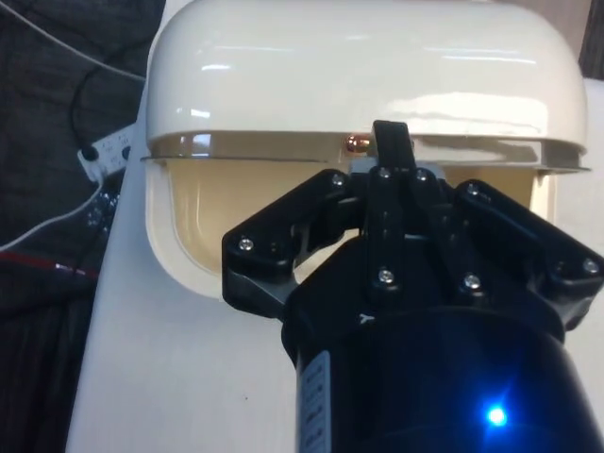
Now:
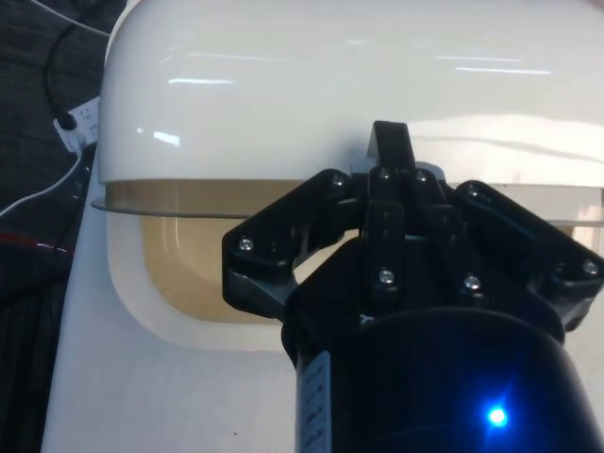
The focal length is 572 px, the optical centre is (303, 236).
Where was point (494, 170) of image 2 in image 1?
[451, 127]
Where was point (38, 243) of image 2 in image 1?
[57, 265]
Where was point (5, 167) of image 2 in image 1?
[30, 195]
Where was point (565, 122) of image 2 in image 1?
[504, 91]
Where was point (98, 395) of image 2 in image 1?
[126, 363]
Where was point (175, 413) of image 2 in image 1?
[192, 380]
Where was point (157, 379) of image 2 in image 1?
[177, 349]
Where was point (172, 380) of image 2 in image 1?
[191, 350]
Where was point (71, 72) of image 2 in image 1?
[95, 109]
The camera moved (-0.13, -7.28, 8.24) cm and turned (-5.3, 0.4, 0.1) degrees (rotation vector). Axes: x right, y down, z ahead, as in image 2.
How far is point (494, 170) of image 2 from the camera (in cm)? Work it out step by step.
Match in image 1: (451, 127)
Lens distortion: small
Corrected for the turn = (451, 127) rotated by (5.3, -0.4, -0.1) degrees = (450, 71)
Shift in y = 71 - 170 = -99 px
Pixels from centre = 71 - 236 = -165 px
Depth = (focal length · move down - pixels from centre · move ahead) / shift = (572 · (-7.28) - (-165) · 8.24) / (-99) = (-4164.16 - (-1359.6)) / (-99) = -2804.56 / (-99) = 28.3 cm
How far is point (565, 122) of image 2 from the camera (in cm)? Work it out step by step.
Match in image 1: (504, 91)
Lens distortion: small
Corrected for the turn = (504, 91) rotated by (5.3, -0.4, -0.1) degrees = (505, 33)
Shift in y = 33 - 122 = -89 px
Pixels from centre = 33 - 236 = -203 px
Depth = (focal length · move down - pixels from centre · move ahead) / shift = (572 · (-7.28) - (-203) · 8.24) / (-89) = (-4164.16 - (-1672.72)) / (-89) = -2491.44 / (-89) = 28.0 cm
